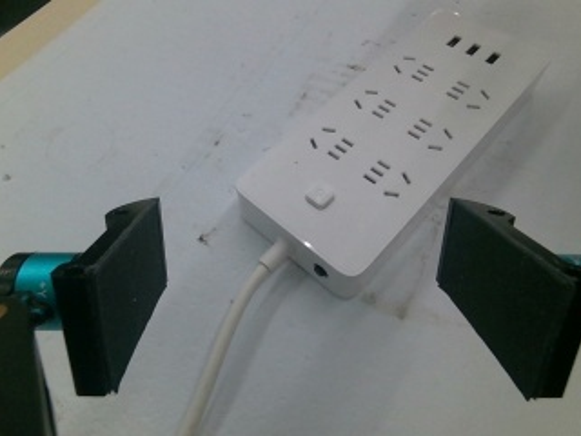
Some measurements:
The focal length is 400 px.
gripper opening for the strip at (x=389, y=137) - 3.5 inches.
depth of the strip at (x=389, y=137) - 9.0 inches.
